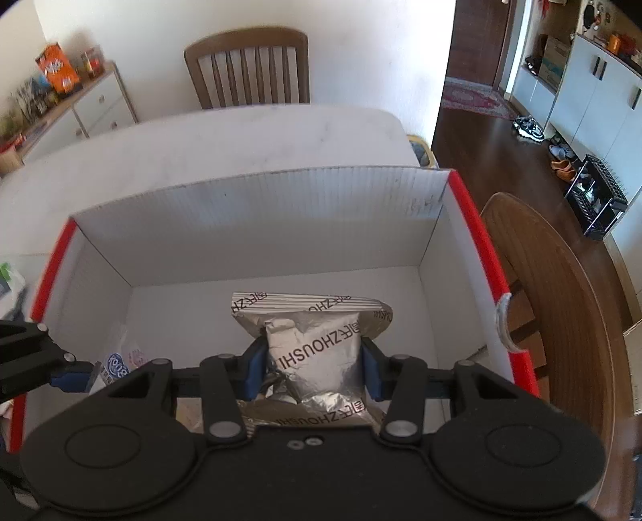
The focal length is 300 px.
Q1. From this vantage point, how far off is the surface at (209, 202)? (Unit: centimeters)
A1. Somewhere near 17.1cm.

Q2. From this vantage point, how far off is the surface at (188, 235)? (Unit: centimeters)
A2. Somewhere near 19.3cm.

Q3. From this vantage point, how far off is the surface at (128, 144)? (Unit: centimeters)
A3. Somewhere near 39.1cm.

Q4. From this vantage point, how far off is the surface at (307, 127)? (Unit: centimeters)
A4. Somewhere near 35.5cm.

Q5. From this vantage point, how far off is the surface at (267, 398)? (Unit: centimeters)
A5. Somewhere near 11.2cm.

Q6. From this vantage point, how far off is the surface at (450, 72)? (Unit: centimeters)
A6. Somewhere near 193.1cm.

